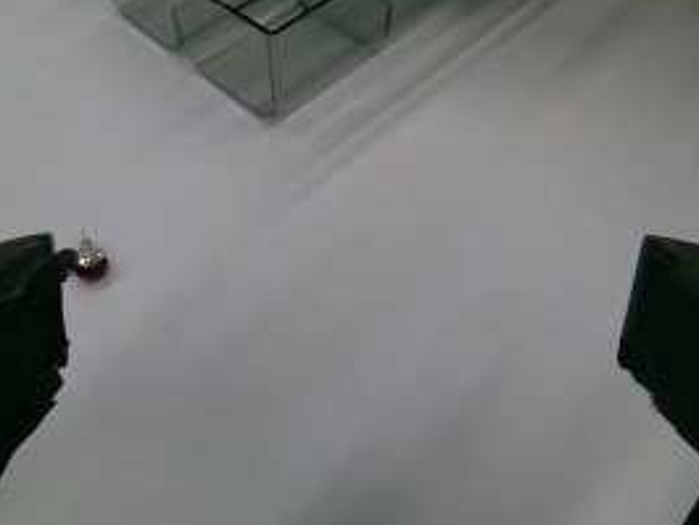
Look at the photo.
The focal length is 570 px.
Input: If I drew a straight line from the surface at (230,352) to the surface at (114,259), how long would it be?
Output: 0.054 metres
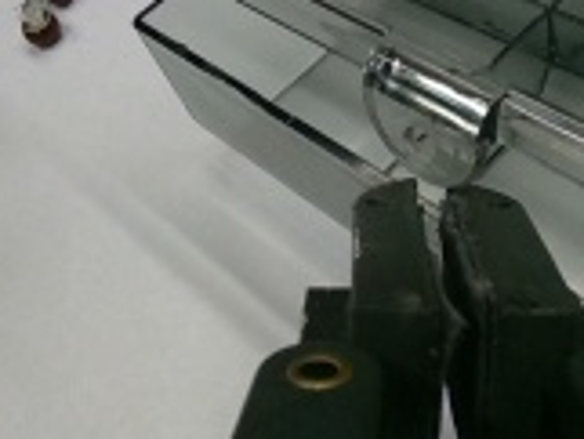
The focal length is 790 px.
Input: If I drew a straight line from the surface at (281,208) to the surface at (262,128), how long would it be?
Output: 0.041 metres
